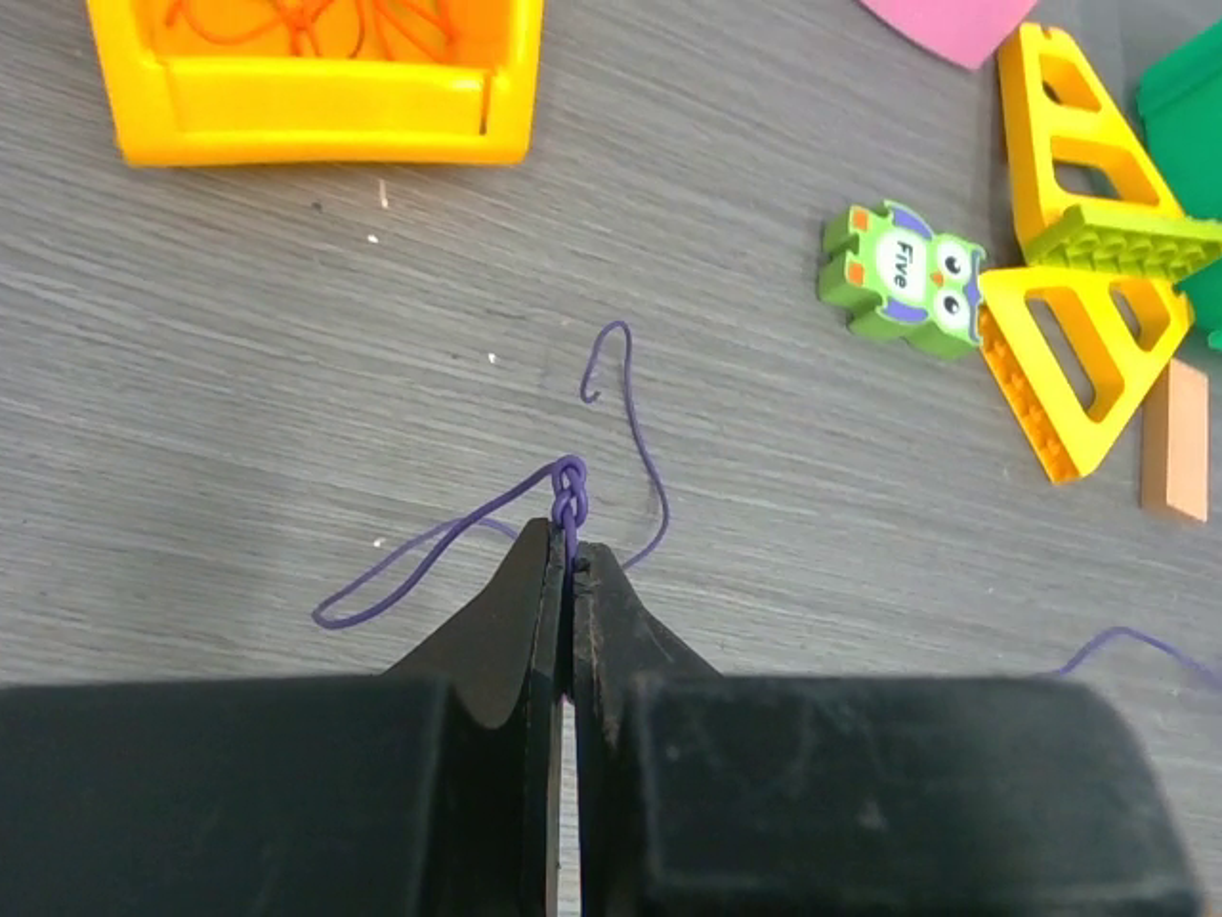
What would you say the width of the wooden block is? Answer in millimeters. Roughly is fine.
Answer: Roughly 30mm.
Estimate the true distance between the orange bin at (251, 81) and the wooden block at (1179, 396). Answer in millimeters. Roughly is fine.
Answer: Straight line: 407mm.
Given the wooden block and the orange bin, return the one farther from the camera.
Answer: Farther: the wooden block
